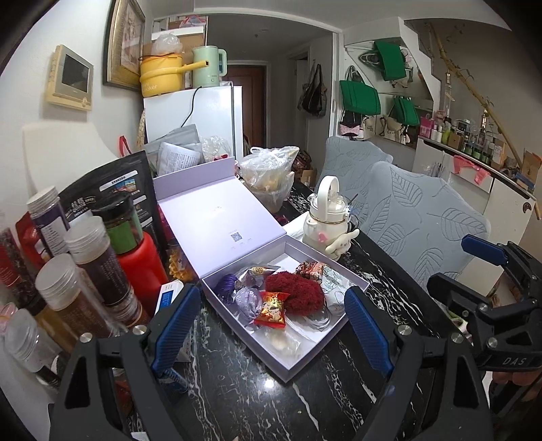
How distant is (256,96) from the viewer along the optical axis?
333.5cm

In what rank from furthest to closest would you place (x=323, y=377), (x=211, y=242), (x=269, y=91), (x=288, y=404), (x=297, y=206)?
(x=269, y=91) → (x=297, y=206) → (x=211, y=242) → (x=323, y=377) → (x=288, y=404)

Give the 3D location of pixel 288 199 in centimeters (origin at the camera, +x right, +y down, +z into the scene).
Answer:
(7.0, -11.2, 76.4)

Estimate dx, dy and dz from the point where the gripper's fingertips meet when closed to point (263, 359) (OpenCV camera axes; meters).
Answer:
(-0.010, 0.164, 0.142)

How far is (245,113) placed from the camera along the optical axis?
3.456 meters

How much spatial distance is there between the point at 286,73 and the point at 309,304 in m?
3.502

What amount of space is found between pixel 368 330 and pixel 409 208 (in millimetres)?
593

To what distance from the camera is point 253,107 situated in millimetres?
3437

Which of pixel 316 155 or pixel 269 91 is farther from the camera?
pixel 269 91

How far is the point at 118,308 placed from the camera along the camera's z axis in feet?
0.677

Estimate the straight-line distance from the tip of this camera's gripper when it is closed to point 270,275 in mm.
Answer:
251

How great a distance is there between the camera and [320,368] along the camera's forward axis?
26.6cm

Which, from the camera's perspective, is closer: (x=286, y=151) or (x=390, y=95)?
(x=286, y=151)

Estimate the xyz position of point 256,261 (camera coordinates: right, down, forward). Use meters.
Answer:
(-0.028, 0.067, 0.438)

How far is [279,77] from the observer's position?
9.283 feet

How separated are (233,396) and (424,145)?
6.400ft

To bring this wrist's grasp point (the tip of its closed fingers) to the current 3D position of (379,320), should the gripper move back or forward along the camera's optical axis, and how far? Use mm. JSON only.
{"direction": "back", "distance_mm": 53}

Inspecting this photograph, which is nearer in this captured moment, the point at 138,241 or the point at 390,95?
the point at 138,241

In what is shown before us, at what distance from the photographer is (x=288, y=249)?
19.19 inches

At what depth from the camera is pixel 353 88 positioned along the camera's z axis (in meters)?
1.489

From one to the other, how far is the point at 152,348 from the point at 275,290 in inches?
11.97

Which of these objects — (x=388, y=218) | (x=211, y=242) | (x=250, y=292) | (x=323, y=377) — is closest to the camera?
(x=323, y=377)

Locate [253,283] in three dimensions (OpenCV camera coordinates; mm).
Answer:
(-30, 100, 381)

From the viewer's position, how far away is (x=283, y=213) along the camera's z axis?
0.672 m

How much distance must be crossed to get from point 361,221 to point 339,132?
61.51 inches

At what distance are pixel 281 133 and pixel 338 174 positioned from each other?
105.81 inches

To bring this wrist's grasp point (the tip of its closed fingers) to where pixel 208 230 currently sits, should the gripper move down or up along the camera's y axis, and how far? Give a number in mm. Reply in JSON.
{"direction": "up", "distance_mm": 33}
